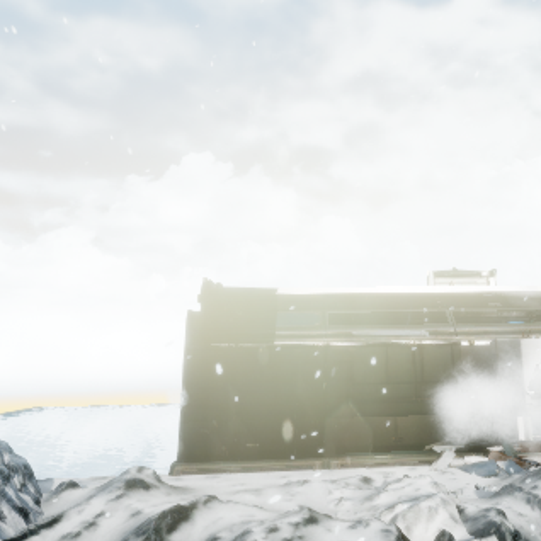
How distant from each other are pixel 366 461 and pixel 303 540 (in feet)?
16.3

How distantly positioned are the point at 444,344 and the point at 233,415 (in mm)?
5698

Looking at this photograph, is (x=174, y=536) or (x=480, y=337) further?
(x=480, y=337)

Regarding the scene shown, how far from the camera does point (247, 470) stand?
13.4m

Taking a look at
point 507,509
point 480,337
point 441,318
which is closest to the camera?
point 507,509

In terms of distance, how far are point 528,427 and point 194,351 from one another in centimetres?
887

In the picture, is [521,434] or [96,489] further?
[521,434]

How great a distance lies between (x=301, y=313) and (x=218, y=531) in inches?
281

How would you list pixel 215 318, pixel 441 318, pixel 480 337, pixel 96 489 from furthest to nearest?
pixel 441 318
pixel 215 318
pixel 480 337
pixel 96 489

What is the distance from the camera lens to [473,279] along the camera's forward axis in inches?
788

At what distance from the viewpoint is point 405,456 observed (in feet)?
43.5

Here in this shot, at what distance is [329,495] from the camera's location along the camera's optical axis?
11020 mm

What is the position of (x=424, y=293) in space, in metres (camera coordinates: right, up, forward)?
(5.09, -0.80, 17.22)

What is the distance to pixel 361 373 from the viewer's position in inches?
561

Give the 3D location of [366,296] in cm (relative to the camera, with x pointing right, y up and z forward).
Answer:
(318, -88, 1724)

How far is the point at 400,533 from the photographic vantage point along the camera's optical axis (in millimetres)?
8605

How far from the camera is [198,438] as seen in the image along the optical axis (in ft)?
47.1

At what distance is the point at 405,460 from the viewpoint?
13184 mm

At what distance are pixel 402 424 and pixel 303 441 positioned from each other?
2.52 meters

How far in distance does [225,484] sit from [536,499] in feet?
20.8

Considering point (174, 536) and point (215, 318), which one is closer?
point (174, 536)

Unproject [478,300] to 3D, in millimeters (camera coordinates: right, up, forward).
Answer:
(6719, -1017, 16679)

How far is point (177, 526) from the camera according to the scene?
9.64 meters
